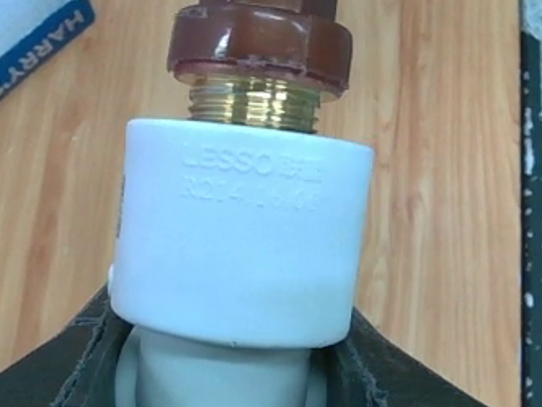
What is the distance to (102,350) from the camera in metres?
0.101

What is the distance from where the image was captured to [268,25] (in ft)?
0.310

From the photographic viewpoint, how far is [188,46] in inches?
3.76

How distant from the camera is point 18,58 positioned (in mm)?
407

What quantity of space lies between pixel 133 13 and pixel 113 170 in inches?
4.11

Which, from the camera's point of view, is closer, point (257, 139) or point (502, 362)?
point (257, 139)

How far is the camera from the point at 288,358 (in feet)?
0.335

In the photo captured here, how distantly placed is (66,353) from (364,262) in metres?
0.300

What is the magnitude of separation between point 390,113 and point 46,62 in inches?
8.36

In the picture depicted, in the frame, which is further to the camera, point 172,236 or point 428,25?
point 428,25

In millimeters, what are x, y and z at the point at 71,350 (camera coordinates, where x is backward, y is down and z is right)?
(-100, 21, -29)

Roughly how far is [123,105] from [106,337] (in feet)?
1.085

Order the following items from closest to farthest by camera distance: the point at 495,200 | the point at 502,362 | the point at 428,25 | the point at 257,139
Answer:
1. the point at 257,139
2. the point at 502,362
3. the point at 495,200
4. the point at 428,25

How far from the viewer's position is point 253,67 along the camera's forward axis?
0.095 m

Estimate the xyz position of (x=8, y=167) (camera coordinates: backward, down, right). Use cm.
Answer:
(-41.4, -2.2, -15.7)

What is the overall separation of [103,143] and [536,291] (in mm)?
255

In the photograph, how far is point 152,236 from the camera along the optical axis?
0.319ft

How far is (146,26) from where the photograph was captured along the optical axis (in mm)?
436

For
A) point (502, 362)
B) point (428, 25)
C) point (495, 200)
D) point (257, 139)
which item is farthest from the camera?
point (428, 25)

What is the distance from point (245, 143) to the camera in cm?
9.4

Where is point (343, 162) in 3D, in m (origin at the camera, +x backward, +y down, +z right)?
(-0.101, -0.006, 0.010)

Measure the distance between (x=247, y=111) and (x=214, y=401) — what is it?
41mm

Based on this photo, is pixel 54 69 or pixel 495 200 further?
pixel 54 69
